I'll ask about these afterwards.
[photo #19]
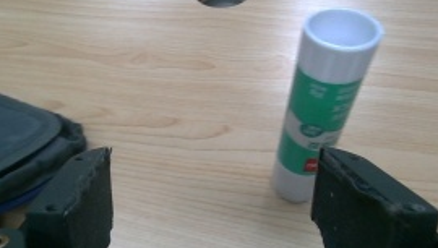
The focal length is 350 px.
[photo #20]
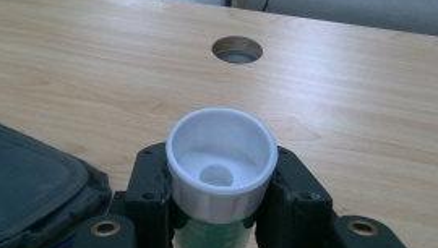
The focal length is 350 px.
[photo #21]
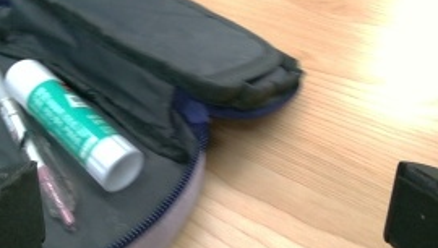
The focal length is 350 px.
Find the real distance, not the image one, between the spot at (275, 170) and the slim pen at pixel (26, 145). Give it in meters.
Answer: 0.138m
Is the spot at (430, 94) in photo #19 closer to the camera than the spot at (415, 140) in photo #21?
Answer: No
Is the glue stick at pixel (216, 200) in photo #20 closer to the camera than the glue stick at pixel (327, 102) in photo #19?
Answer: Yes
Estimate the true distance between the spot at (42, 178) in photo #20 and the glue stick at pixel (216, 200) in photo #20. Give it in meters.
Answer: 0.152m
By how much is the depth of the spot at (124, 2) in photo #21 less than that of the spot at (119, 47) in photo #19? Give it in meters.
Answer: 0.051m
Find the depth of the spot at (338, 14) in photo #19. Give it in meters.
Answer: 0.132m
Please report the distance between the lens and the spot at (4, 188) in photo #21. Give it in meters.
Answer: 0.066m
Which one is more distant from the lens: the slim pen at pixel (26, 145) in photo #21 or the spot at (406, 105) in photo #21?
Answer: The spot at (406, 105) in photo #21
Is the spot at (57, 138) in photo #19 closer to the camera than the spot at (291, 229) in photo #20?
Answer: No
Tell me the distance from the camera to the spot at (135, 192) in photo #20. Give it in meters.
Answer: 0.076m
